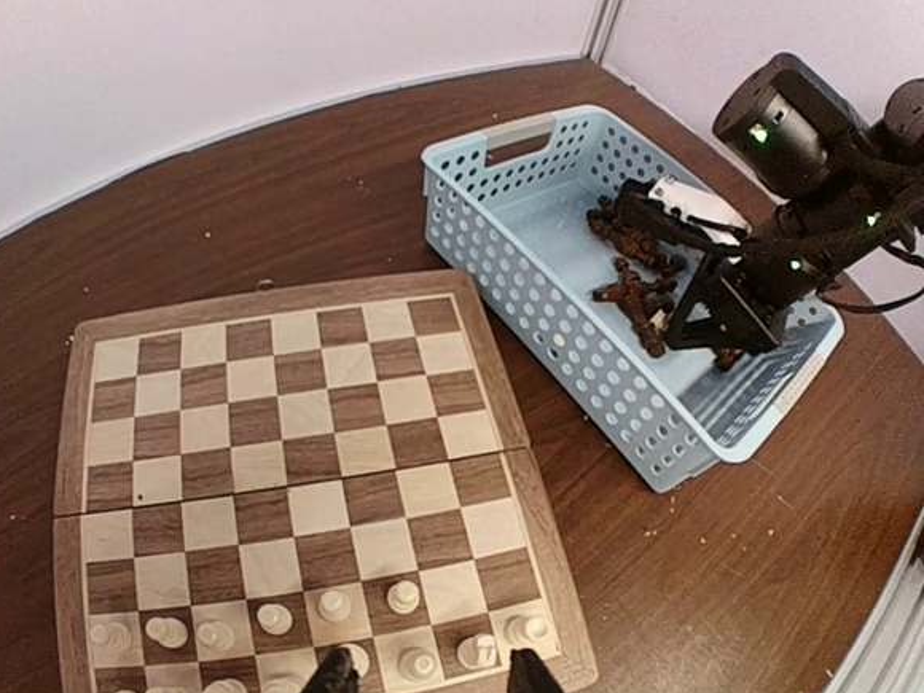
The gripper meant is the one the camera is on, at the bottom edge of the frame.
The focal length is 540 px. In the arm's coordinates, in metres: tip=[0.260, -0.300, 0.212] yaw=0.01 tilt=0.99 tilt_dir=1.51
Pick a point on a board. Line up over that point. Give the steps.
Board: at (284, 446)
Spot straight below the gripper: (394, 687)
Offset right in the picture ~ -0.067 m
Offset up in the picture ~ 0.128 m
Picture right, in the arm's axes = (cos(yaw), sin(yaw)) = (cos(0.01), sin(0.01)) = (1.000, 0.010)
Picture up, in the arm's axes = (-sin(yaw), cos(yaw)) = (-0.010, 1.000)
Move = offset right * picture right + offset up * picture up = -0.067 * (1.000, 0.010) + 0.128 * (-0.010, 1.000) = (-0.068, 0.127) m
Target = tip + move = (0.260, -0.300) + (-0.068, 0.127) = (0.192, -0.173) m
Length of the move = sqrt((-0.068)**2 + 0.127**2) = 0.144 m
Lined up already (within 0.02 m)? 0.144 >= 0.02, so no
